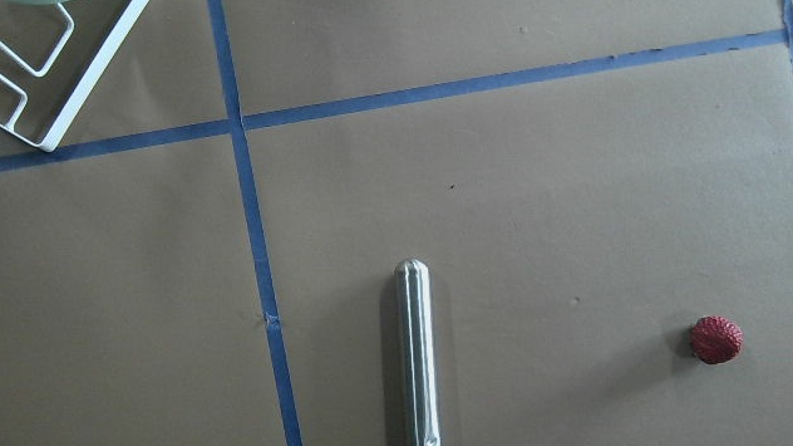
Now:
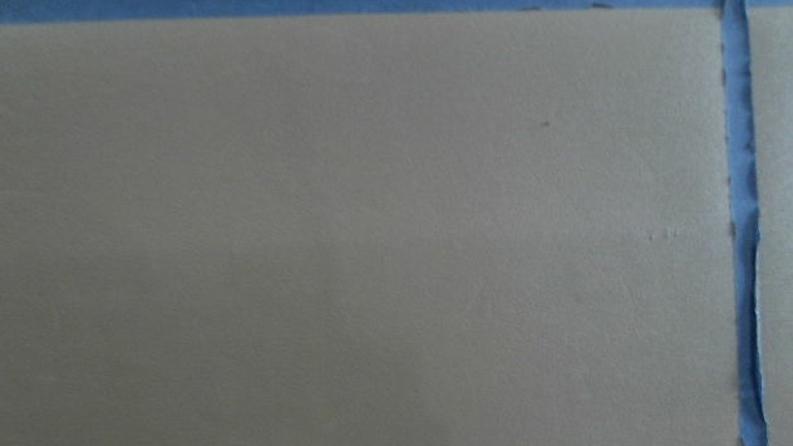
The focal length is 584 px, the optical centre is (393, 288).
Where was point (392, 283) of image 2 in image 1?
[661, 189]
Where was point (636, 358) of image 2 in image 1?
[777, 209]
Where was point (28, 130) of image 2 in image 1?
[485, 140]
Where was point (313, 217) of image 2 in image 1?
[620, 163]
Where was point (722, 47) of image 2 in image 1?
[790, 60]
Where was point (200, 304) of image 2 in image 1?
[576, 210]
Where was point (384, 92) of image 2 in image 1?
[643, 101]
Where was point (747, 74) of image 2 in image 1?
out of view
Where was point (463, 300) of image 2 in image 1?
[694, 193]
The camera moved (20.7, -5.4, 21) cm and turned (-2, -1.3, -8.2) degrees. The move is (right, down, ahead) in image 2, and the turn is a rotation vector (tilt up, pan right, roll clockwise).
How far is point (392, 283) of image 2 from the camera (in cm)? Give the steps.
Match in image 1: (661, 189)
Lens distortion: small
Without the rotation = (661, 189) rotated by (2, 1.3, 8.2) degrees = (692, 208)
Disparity in x = 692 - 392 = 300 px
Pixels from centre = 692 - 393 = 299 px
Depth = (focal length * move right - pixels from centre * move ahead) / disparity = (584 * 20.7 - 299 * 21) / 300 = (12088.8 - 6279) / 300 = 5809.8 / 300 = 19.4 cm
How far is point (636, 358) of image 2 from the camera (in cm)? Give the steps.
Match in image 1: (777, 209)
Lens distortion: small
Without the rotation = (777, 209) rotated by (2, 1.3, 8.2) degrees = (807, 245)
Disparity in x = 807 - 636 = 171 px
Pixels from centre = 807 - 393 = 414 px
Depth = (focal length * move right - pixels from centre * move ahead) / disparity = (584 * 20.7 - 414 * 21) / 171 = (12088.8 - 8694) / 171 = 3394.8 / 171 = 19.9 cm
